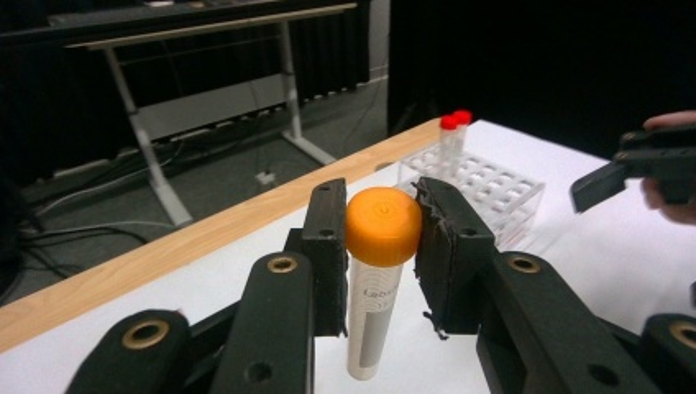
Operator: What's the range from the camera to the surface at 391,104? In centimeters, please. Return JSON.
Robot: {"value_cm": 168.0}
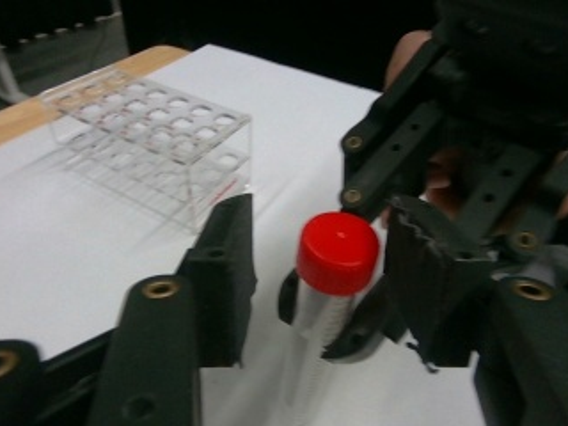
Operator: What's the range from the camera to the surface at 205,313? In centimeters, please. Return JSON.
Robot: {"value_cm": 7.5}
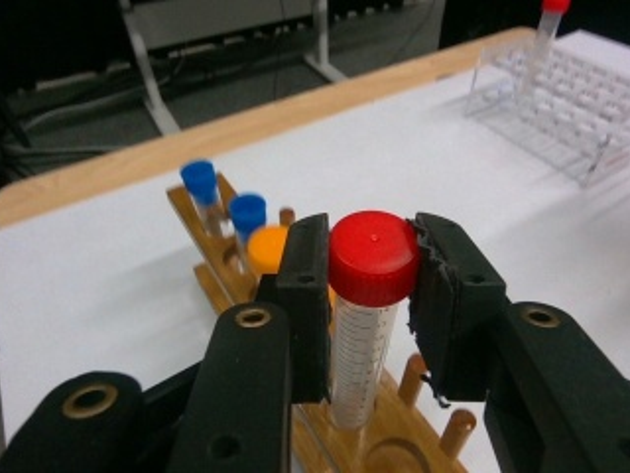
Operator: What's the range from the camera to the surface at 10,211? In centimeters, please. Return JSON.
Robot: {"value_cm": 41.3}
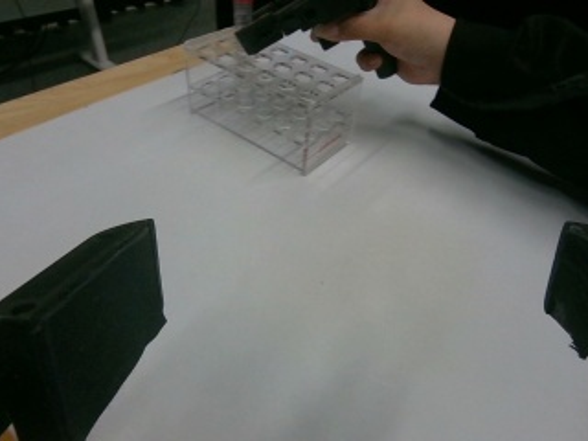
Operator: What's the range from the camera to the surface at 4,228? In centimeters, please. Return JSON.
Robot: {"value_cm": 30.1}
